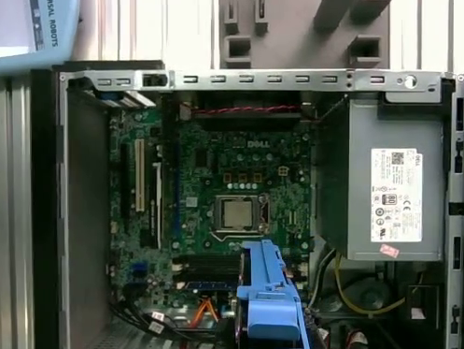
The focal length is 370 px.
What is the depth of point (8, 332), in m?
0.473
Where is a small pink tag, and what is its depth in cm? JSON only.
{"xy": [388, 250], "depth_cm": 30.7}
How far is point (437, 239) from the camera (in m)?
0.305
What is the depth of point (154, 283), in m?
0.441
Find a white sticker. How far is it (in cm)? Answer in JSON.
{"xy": [397, 167], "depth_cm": 30.5}
